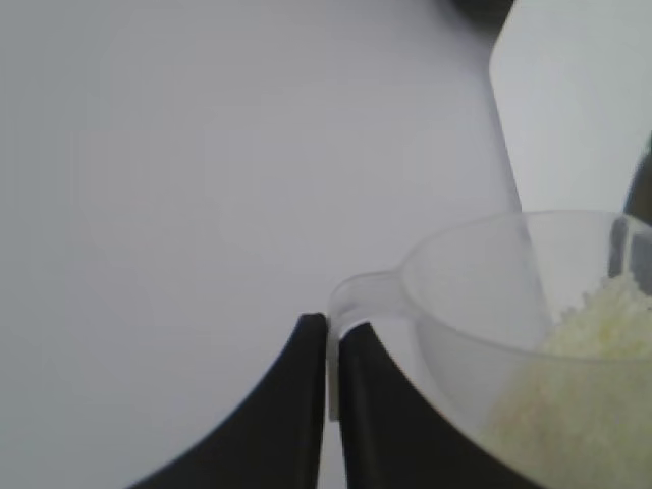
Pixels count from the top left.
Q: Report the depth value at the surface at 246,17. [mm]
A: 670
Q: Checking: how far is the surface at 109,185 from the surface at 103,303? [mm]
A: 125
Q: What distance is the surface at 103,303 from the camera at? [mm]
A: 492
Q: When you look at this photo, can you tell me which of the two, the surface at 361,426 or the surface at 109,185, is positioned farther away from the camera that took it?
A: surface at 109,185
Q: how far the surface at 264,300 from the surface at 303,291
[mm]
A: 39
